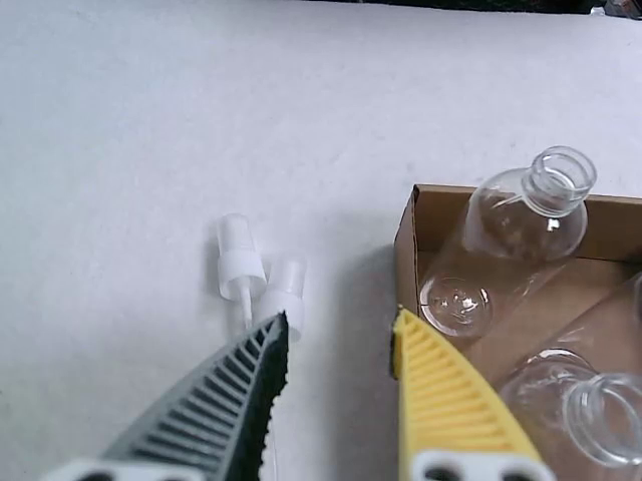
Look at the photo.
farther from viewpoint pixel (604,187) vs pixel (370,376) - pixel (604,187)
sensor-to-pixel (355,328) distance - 23.3cm
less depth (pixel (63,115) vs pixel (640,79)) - pixel (63,115)
